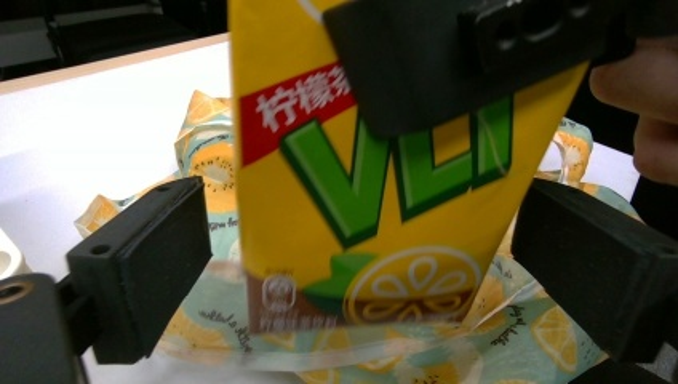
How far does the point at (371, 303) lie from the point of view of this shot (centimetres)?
9.3

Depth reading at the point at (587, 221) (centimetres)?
7.3

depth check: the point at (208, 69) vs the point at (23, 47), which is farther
point at (23, 47)

